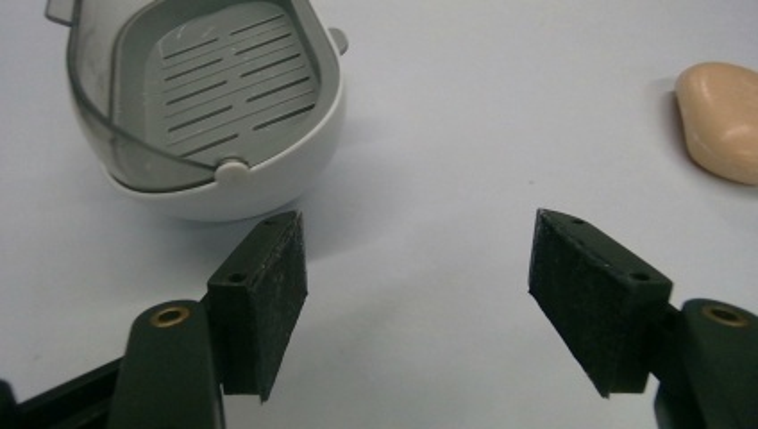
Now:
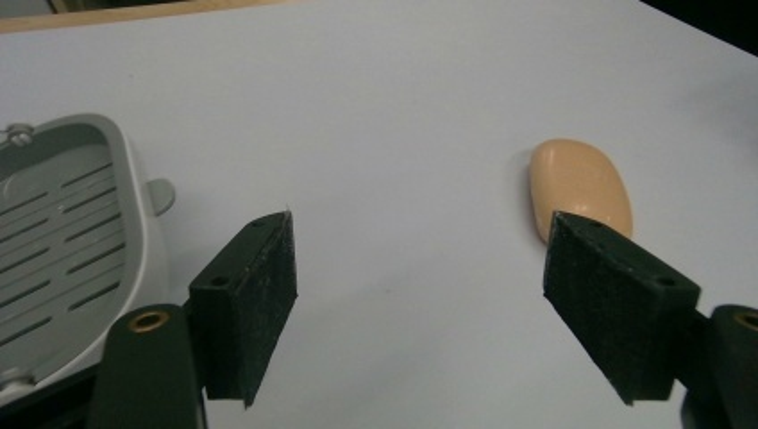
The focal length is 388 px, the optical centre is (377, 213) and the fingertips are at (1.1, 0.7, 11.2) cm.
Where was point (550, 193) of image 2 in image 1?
[709, 119]
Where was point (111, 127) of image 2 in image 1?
out of view
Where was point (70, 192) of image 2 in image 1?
[240, 38]
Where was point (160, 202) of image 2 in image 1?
[339, 44]
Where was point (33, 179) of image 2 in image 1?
[205, 26]
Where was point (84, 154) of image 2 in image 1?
[251, 9]
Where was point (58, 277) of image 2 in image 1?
[239, 104]
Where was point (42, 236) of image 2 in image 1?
[219, 71]
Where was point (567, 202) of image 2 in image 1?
[729, 127]
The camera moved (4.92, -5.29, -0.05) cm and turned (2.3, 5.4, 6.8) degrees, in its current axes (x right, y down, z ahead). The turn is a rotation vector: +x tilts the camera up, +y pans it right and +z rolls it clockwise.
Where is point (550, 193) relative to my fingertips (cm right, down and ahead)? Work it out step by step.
Same point in image 1: (709, 119)
Lens distortion: small
Corrected for the turn = (709, 119) rotated by (-2.3, -5.4, -6.8) degrees = (636, 108)
Parallax in x = 636 − 550 = 86 px
Pixels from centre = 636 − 377 = 259 px
Depth = (focal length × move right − pixels from centre × move ahead) / parallax = (388 × 4.92 − 259 × (-0.05)) / 86 = (1908.96 − (-12.95)) / 86 = 1921.91 / 86 = 22.3 cm
Right of the camera = (x − centre x) × depth / focal length = (550 − 377) × 22.3 / 388 = 9.9 cm
Down from the camera = (y − centre y) × depth / focal length = (193 − 213) × 22.3 / 388 = -1.1 cm
Offset = (right, down, depth) − fingertips = (9.9, -1.1, 22.3) − (1.1, 0.7, 11.2) = (8.8, -1.8, 11.1) cm
Between the fingers? no
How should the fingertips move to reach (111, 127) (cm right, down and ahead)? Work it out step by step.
Same point in image 1: out of view, so can't triangulate
Estimated depth ≈ 16.7 cm
Right of the camera = (x − centre x) × depth / focal length = (111 − 377) × 16.7 / 388 = -11.4 cm
Down from the camera = (y − centre y) × depth / focal length = (127 − 213) × 16.7 / 388 = -3.7 cm
Offset = (right, down, depth) − fingertips = (-11.4, -3.7, 16.7) − (1.1, 0.7, 11.2) = (-12.5, -4.4, 5.5) cm
Between the fingers? no
